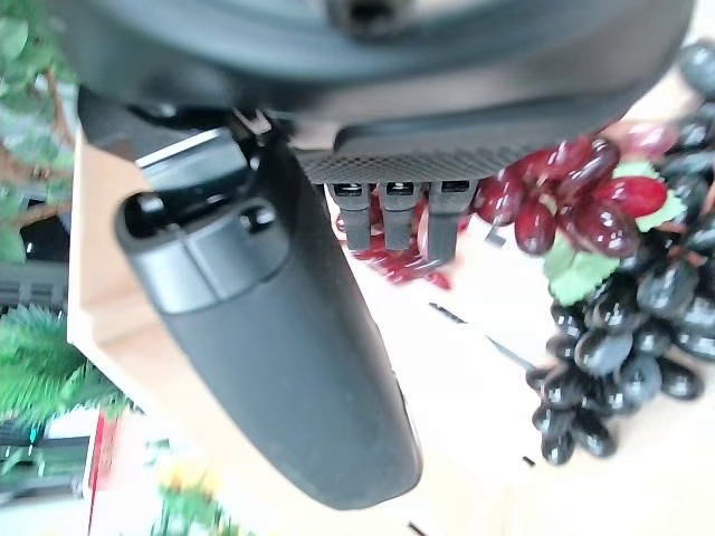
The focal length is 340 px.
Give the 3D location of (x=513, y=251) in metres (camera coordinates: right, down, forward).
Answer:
(0.097, -0.015, 0.208)

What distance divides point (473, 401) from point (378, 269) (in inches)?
4.77

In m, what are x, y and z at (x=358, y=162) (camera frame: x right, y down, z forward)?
(0.001, -0.027, 0.081)

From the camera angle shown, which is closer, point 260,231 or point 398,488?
point 260,231

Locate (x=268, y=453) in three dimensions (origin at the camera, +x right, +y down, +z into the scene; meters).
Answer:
(-0.019, 0.038, 0.072)

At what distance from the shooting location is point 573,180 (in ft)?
0.437

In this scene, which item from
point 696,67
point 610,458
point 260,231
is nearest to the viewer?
point 260,231

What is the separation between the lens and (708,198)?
136mm

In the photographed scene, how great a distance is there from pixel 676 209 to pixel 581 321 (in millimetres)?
63

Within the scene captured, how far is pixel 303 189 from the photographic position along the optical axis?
60 millimetres

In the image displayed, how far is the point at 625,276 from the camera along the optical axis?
150mm

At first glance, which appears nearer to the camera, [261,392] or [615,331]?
[261,392]

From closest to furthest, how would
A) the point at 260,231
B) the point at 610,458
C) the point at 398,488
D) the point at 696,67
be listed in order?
the point at 260,231, the point at 398,488, the point at 696,67, the point at 610,458

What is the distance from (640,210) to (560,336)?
0.089m

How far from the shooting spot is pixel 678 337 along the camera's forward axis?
151mm

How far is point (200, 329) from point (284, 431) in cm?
2.7

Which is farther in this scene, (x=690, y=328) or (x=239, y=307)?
(x=690, y=328)

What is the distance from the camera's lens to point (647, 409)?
0.572 ft

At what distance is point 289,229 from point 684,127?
7.00 inches

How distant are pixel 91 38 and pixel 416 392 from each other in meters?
0.272

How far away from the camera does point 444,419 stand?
261mm

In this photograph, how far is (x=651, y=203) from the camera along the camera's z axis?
0.119m

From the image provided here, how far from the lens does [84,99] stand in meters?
0.052
